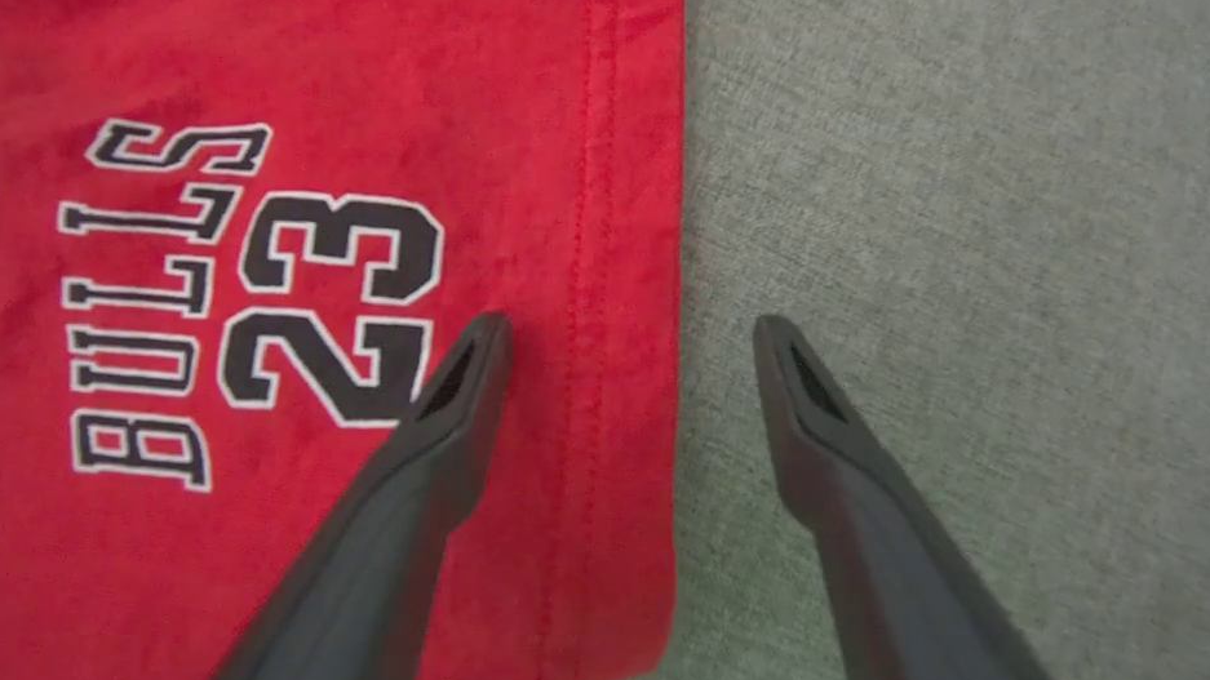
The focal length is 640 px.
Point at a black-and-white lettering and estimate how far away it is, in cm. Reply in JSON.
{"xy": [140, 444], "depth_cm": 10.0}
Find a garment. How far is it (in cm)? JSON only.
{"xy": [249, 35], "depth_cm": 11.7}
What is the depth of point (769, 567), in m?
0.114
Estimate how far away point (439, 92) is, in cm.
11.9
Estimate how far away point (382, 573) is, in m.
0.064
